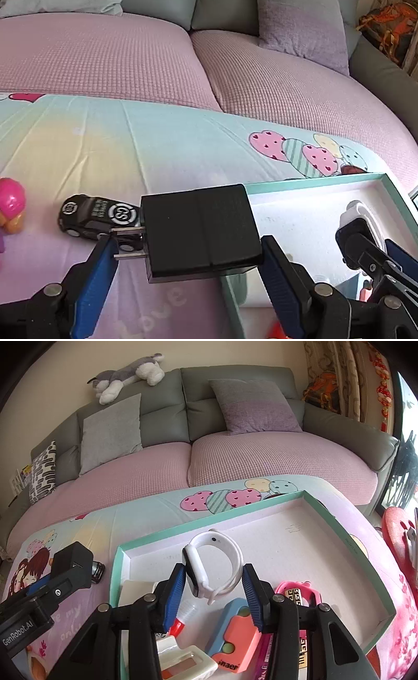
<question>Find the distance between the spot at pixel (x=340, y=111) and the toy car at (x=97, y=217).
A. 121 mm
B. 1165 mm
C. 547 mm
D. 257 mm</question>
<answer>C</answer>
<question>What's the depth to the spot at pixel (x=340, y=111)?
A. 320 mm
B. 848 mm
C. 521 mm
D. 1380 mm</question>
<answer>C</answer>
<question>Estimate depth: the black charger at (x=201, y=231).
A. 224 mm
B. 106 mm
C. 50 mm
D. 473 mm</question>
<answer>B</answer>
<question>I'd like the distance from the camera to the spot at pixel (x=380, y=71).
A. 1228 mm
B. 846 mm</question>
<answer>B</answer>
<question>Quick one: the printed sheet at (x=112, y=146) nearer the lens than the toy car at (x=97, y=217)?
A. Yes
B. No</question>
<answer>B</answer>
